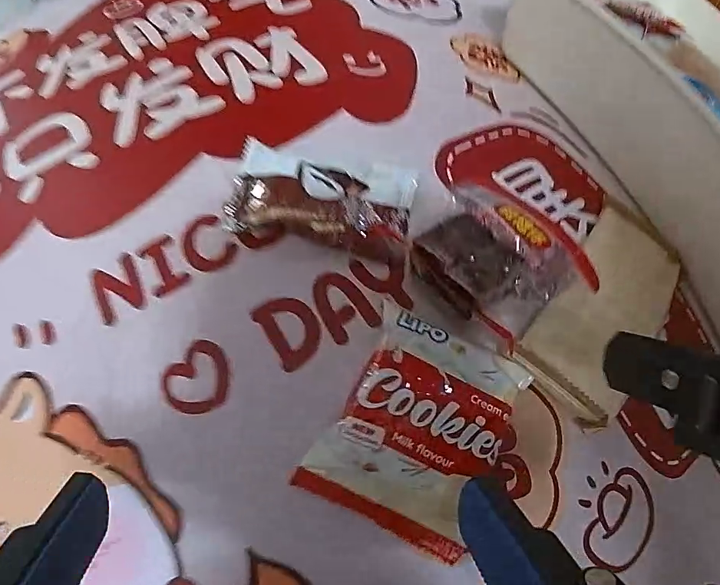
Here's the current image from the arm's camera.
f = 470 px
Between the point at (493, 50) and the point at (28, 459), the more distant from the lens is the point at (493, 50).
Of the point at (541, 342) and the point at (308, 26), the lower depth value goes to the point at (541, 342).
The point at (541, 342) and the point at (78, 257) are 21.3 centimetres apart.
The real-world distance between the point at (327, 123) and the point at (308, 26) is approximately 11.2 centimetres.
In camera coordinates, the point at (78, 257) has a depth of 19.7 centimetres.
The point at (327, 123) appears at a camera distance of 25.0 centimetres.
Looking through the camera, the point at (342, 120) is about 25.2 centimetres away.
